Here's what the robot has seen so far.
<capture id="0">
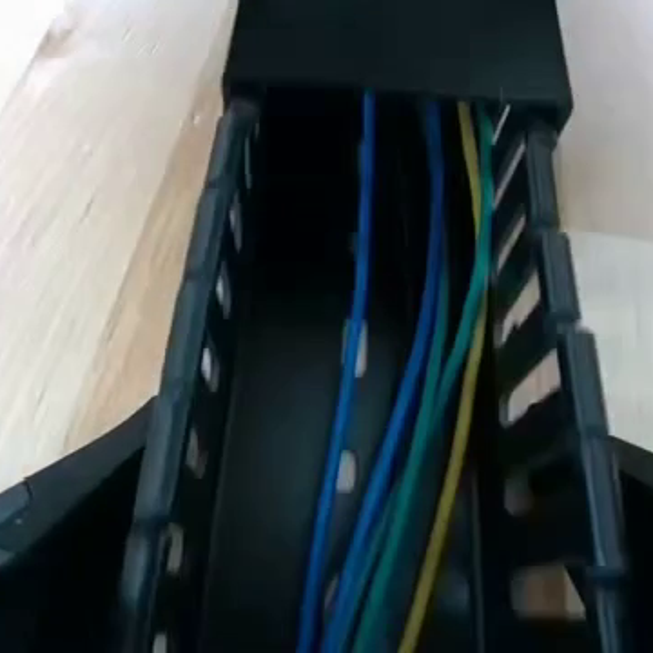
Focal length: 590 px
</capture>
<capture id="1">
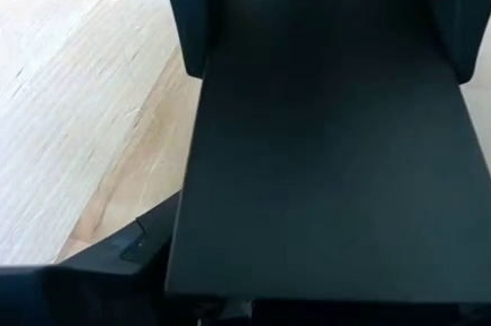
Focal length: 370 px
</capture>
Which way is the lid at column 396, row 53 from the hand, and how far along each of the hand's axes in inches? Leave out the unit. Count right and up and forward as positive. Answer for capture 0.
(0.2, 2.6, 0.4)
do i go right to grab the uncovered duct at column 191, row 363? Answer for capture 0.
No
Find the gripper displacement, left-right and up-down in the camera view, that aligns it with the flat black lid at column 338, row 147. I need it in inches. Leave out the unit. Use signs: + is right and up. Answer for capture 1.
(0.1, 1.1)
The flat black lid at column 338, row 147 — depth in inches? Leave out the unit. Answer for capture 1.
2.7
